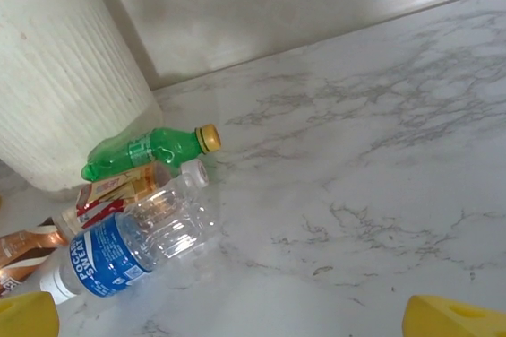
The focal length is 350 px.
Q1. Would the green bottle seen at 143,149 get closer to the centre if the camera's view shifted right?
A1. no

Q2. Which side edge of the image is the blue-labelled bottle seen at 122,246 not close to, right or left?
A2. right

